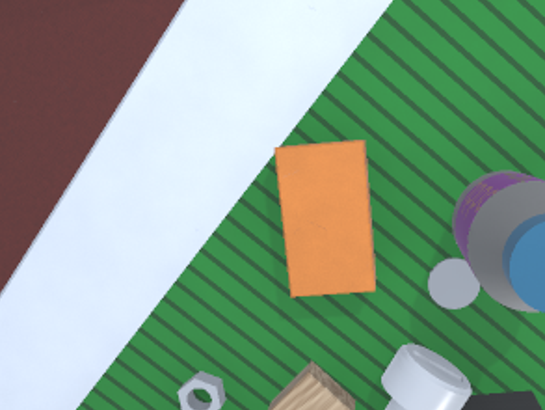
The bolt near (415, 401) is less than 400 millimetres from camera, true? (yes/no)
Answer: yes
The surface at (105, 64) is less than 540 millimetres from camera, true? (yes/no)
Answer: no
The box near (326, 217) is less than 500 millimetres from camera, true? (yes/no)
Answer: yes
